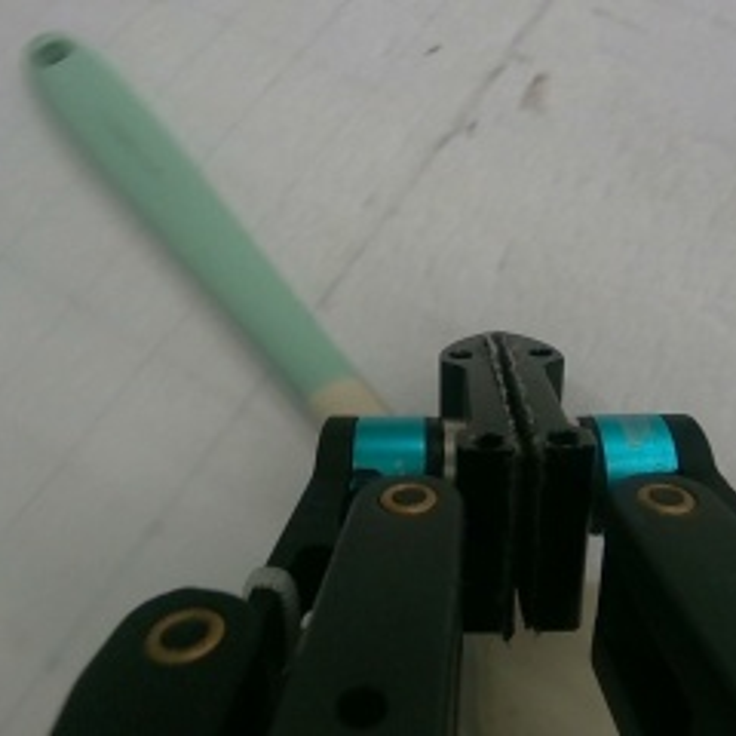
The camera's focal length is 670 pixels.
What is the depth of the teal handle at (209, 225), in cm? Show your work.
True span ≈ 1.4 cm
Endpoints: (175, 255), (228, 209)
Apparent span = √((228 - 175)² + (255 - 209)²) = 70 px
Depth = focal length × true span / apparent span = 670 × 1.4 / 70 = 13.4 cm
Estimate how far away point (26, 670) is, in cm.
10.0
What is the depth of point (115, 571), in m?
0.10
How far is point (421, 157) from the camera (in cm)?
13.5
